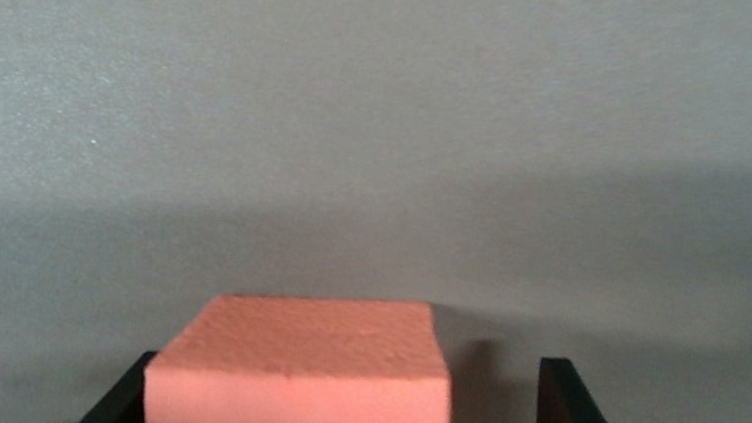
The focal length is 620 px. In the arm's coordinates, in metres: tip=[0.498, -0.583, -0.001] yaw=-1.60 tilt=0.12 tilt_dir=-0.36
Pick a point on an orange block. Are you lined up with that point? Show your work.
Orange block: at (300, 409)
Where the gripper would land: (359, 392)
Offset right in the image ≈ -0.008 m
Offset up in the image ≈ 0.015 m, after correcting for the viewing angle (in raw pixels, the point is below the landing spot)
Image right, in the arm's axes = (cos(yaw), sin(yaw)) = (cos(-1.60), sin(-1.60)) = (-0.029, -1.000)
Image up, in the arm's axes = (-sin(yaw), cos(yaw)) = (1.000, -0.029)
Move = offset right × image right + offset up × image up = -0.008 × (-0.029, -1.000) + 0.015 × (1.000, -0.029) = (0.015, 0.008) m
New position = tip + move = (0.498, -0.583) + (0.015, 0.008) = (0.513, -0.575) m
Length of the move = √(0.015² + 0.008²) = 0.017 m
Lined up (within 0.02 m)? 0.017 < 0.02, so yes
